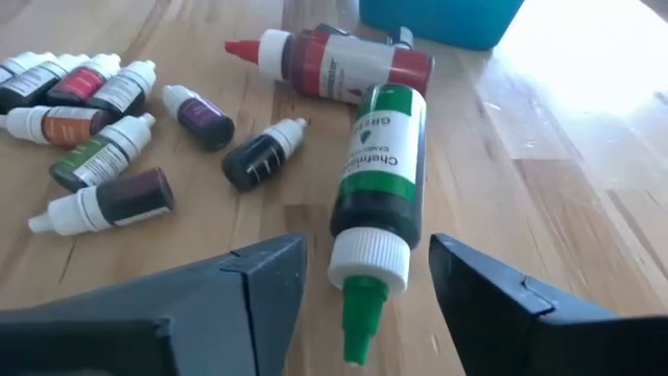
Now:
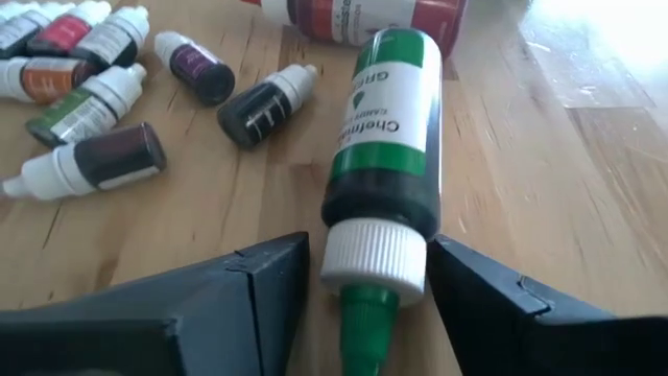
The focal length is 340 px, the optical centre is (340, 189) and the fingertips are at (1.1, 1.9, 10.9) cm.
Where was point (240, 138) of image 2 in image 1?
[241, 182]
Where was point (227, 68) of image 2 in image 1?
[229, 119]
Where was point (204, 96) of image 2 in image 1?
[206, 144]
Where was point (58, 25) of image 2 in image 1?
[76, 77]
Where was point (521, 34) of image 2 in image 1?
[478, 95]
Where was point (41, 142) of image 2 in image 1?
[59, 182]
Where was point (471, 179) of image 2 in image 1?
[436, 219]
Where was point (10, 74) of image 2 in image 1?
[32, 121]
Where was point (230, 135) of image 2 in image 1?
[231, 179]
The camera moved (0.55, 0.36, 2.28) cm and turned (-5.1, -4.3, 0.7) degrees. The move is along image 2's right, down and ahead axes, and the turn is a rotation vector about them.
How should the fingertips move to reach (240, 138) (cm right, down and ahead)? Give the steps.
In image 1: (241, 182)
Lens distortion: small
Corrected for the turn = (241, 182) rotated by (5.1, 4.3, -0.7) degrees = (267, 153)
Parallax in x = 267 − 240 = 27 px
Pixels from centre = 267 − 340 = -73 px
Depth = (focal length × move right − pixels from centre × move ahead) / parallax = (340 × 0.55 − (-73) × 2.28) / 27 = (187 − (-166.44)) / 27 = 353.44 / 27 = 13.1 cm
Right of the camera = (x − centre x) × depth / focal length = (240 − 340) × 13.1 / 340 = -3.9 cm
Down from the camera = (y − centre y) × depth / focal length = (138 − 189) × 13.1 / 340 = -2.0 cm
From the fingertips = (right, down, depth) − fingertips = (-3.9, -2.0, 13.1) − (1.1, 1.9, 10.9) = (-5.0, -3.9, 2.2) cm
Is that point where the fingertips would close? no
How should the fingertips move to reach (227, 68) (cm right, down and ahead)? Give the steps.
In image 1: (229, 119)
Lens distortion: small
Corrected for the turn = (229, 119) rotated by (5.1, 4.3, -0.7) degrees = (253, 90)
Parallax in x = 253 − 227 = 26 px
Pixels from centre = 253 − 340 = -87 px
Depth = (focal length × move right − pixels from centre × move ahead) / parallax = (340 × 0.55 − (-87) × 2.28) / 26 = (187 − (-198.36)) / 26 = 385.36 / 26 = 14.8 cm
Right of the camera = (x − centre x) × depth / focal length = (227 − 340) × 14.8 / 340 = -4.9 cm
Down from the camera = (y − centre y) × depth / focal length = (68 − 189) × 14.8 / 340 = -5.3 cm
From the fingertips = (right, down, depth) − fingertips = (-4.9, -5.3, 14.8) − (1.1, 1.9, 10.9) = (-6.0, -7.2, 3.9) cm
Is that point where the fingertips would close? no
